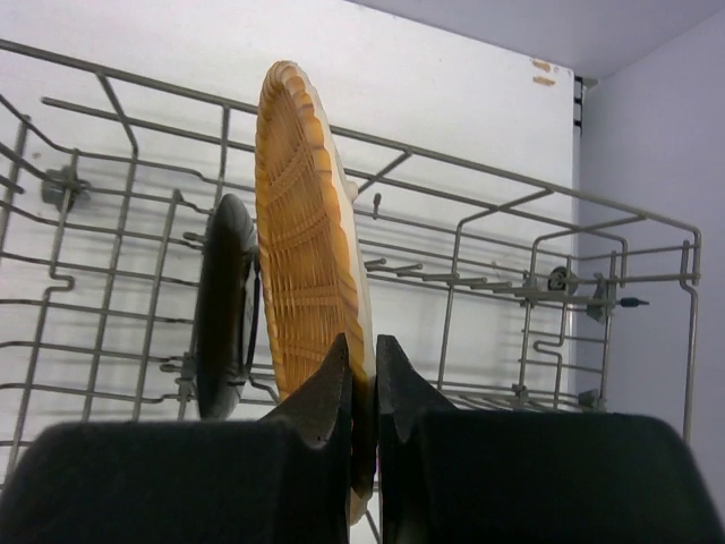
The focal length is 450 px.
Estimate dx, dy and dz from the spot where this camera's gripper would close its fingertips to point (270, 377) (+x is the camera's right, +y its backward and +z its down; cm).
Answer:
(-8.1, -23.0, 6.4)

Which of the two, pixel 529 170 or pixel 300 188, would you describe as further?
pixel 529 170

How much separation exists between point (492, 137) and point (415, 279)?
7.31 inches

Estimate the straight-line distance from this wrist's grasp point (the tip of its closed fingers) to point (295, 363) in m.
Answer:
0.092

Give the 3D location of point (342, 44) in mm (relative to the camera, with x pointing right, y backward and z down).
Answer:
(-25, -439, -228)

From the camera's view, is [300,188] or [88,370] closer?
[300,188]

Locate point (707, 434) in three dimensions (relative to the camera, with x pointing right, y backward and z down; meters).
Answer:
(0.312, -0.405, 0.147)

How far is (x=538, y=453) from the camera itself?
0.106ft

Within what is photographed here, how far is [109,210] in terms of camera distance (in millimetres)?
357

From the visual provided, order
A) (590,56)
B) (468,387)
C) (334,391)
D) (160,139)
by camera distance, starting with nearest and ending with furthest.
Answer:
(334,391), (160,139), (468,387), (590,56)

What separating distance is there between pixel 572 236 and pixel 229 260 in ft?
1.354

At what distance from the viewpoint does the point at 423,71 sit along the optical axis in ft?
1.534

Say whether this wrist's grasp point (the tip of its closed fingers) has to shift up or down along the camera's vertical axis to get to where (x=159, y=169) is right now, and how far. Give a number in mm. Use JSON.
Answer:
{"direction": "up", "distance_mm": 111}

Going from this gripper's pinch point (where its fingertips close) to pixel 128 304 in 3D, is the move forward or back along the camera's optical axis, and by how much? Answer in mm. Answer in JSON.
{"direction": "forward", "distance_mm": 207}

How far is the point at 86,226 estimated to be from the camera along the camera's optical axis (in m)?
0.353

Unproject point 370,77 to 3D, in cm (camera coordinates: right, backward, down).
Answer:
(0.3, -44.7, -19.9)

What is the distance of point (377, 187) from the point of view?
17.23 inches

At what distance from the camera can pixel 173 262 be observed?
0.369 meters

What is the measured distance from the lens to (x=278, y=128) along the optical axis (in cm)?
19.7

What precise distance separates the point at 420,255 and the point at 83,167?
0.305 m

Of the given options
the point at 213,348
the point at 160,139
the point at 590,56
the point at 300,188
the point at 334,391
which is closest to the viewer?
the point at 334,391

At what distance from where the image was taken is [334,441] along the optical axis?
64 mm

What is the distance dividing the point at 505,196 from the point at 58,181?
1.355 feet

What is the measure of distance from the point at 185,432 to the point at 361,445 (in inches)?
3.23

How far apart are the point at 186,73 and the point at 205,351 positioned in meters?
0.279

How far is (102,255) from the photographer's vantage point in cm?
35.4

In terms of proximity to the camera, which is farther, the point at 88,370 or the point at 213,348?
the point at 88,370
